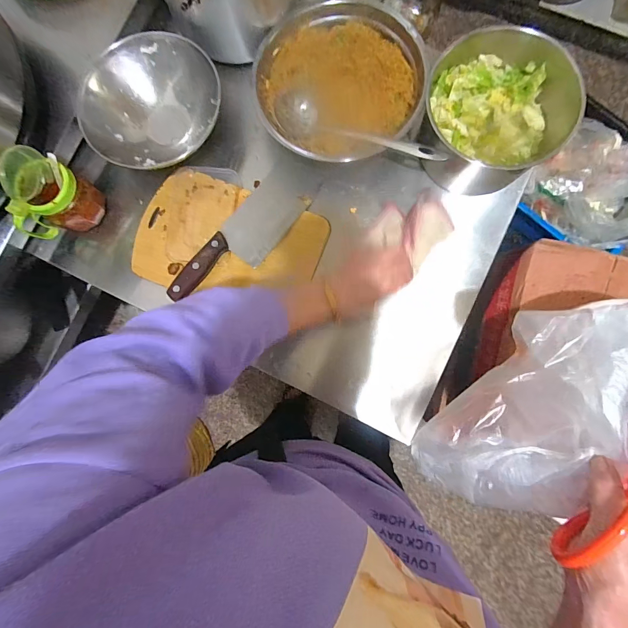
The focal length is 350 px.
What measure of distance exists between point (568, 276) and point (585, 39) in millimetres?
1343

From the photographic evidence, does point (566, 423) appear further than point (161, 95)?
No

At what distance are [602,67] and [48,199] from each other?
6.158ft

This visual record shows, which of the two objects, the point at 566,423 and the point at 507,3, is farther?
the point at 507,3

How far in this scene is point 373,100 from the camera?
0.502 meters

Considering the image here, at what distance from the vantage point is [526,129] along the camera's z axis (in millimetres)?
507

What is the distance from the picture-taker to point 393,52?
513 millimetres

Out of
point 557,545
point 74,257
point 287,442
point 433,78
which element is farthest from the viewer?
point 74,257

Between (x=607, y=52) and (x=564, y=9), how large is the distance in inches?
9.20

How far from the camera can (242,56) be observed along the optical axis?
545 millimetres

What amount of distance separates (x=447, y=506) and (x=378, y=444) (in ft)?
3.151

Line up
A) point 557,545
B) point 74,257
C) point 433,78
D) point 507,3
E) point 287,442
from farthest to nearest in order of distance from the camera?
1. point 507,3
2. point 74,257
3. point 433,78
4. point 287,442
5. point 557,545

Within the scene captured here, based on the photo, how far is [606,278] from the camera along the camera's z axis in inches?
23.80

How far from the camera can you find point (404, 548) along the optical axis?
0.967 ft

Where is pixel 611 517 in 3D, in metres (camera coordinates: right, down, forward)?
(0.217, 0.149, 0.254)

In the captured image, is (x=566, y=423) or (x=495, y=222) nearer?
(x=566, y=423)

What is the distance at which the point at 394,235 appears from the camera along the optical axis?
493 millimetres

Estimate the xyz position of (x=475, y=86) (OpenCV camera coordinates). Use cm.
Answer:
(23.1, -32.5, 49.8)

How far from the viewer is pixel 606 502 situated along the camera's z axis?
0.848 ft

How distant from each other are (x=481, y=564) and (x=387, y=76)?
1443mm

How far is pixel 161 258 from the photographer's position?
541 mm

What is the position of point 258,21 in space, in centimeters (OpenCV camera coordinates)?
(-8.2, -43.5, 51.8)

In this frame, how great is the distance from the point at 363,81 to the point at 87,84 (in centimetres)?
38.1
